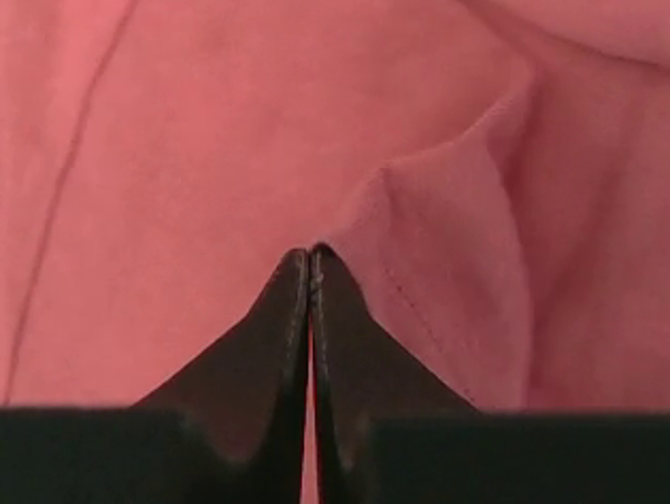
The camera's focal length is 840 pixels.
Depth of pixel (58,373) minus depth of pixel (622,18) in millimetres? Tell me briefly. Around 54 millimetres deeper.
Depth of pixel (164,330) minus depth of pixel (454,398) in millimetres? Tell me briefly. Around 128 millimetres deeper.
Which one is deeper in the image, pixel (588,258) or pixel (81,269)? Tell me briefly. Pixel (81,269) lies farther out.
Pixel (454,398) to pixel (164,330), how far in millimetres? Tell me briefly. Best guess: 139 millimetres.
How far away does pixel (456,56) sit from the point where this was shot in millimetres? Tell me briefly. The camera is 184 millimetres from pixel (456,56).
dist pixel (81,269) to pixel (622,18) in millimetres? Tell me briefly. Best guess: 145 millimetres.
distance pixel (58,373) and pixel (588,258)
(in millimetres) Tell me briefly. Estimated: 137 millimetres.
